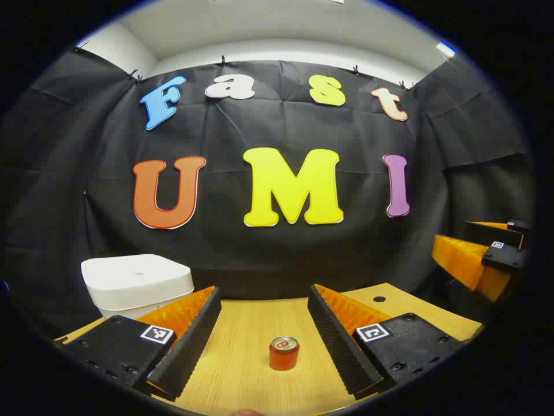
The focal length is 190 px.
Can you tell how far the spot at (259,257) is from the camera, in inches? 23.2 in from the camera.
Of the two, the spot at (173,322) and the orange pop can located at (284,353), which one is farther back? The orange pop can located at (284,353), it's more distant.
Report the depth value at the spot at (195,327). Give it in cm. I'd say 7.2 cm.
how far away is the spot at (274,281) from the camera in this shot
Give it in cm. 59.5 cm, roughly.
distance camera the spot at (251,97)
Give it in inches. About 25.7 in from the camera.
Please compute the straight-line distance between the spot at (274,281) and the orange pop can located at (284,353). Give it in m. Approximately 0.354 m.
